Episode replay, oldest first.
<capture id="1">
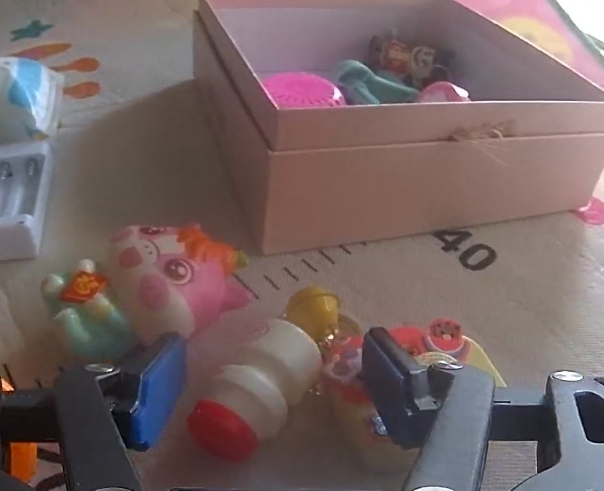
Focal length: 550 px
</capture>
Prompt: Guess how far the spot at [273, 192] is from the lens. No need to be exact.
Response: 213 millimeters

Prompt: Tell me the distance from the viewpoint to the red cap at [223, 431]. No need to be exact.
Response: 147 millimeters

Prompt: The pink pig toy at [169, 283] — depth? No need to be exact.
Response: 168 millimeters

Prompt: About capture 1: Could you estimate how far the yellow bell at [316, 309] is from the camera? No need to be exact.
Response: 185 millimeters

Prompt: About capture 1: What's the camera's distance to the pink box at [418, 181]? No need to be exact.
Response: 234 millimeters

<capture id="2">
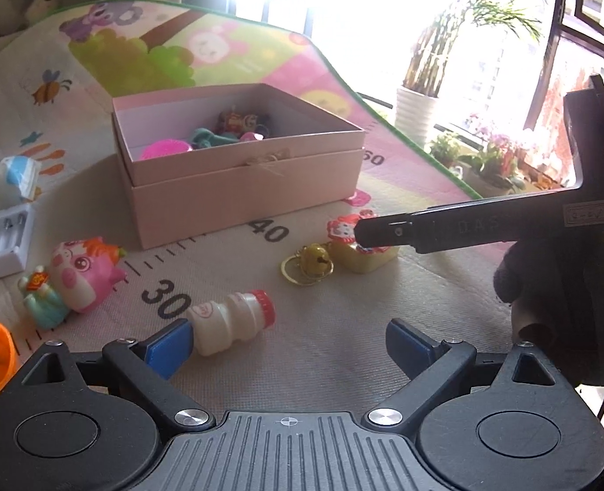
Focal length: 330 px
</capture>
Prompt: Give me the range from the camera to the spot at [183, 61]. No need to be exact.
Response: 460 millimeters

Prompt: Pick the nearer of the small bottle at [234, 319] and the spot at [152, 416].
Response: the spot at [152, 416]

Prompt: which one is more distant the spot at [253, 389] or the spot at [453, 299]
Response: the spot at [453, 299]

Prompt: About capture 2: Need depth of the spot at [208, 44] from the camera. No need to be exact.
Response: 478 millimeters

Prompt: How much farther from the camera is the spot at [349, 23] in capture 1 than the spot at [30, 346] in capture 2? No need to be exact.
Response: 241 millimeters

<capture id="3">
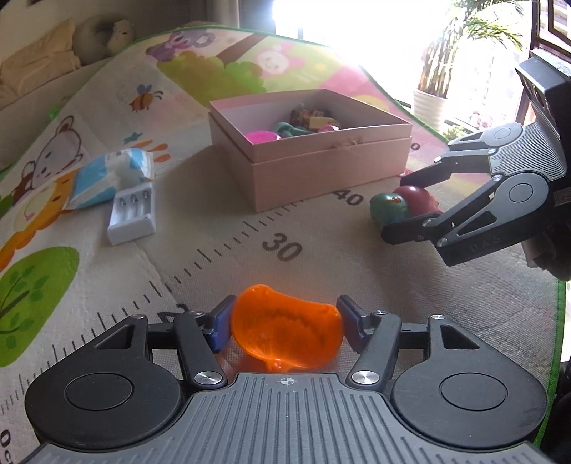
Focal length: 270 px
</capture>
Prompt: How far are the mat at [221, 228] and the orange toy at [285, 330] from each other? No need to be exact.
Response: 135 millimeters

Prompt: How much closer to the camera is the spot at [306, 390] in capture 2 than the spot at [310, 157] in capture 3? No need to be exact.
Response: 81 millimeters

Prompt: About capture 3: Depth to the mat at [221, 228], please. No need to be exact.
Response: 232 millimeters

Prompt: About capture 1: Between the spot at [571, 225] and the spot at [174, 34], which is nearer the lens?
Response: the spot at [571, 225]

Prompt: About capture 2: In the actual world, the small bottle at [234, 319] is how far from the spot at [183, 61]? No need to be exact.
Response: 490 millimeters

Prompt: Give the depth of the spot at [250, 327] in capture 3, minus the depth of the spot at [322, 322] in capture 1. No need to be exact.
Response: -61 millimeters

